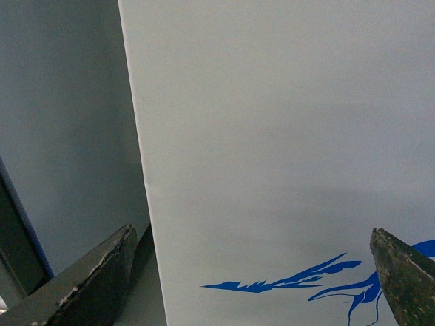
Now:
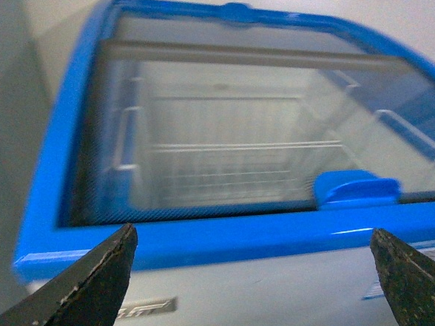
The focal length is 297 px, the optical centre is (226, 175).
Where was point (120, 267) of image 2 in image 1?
on the gripper
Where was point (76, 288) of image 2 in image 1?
on the gripper
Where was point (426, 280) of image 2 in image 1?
on the gripper
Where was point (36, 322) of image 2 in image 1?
on the gripper
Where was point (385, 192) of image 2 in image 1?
out of view
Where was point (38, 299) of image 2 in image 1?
on the gripper
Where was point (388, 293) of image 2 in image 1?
on the gripper
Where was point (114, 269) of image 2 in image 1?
on the gripper
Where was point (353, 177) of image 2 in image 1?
out of view
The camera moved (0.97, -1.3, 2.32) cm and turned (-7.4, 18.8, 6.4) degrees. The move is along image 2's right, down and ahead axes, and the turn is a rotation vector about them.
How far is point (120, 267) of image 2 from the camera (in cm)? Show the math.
Same point in image 1: it moves with the camera, so can't triangulate
Depth by eye ~ 8.7 cm
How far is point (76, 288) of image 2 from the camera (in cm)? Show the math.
Same point in image 1: it moves with the camera, so can't triangulate
Depth by eye ~ 6.8 cm
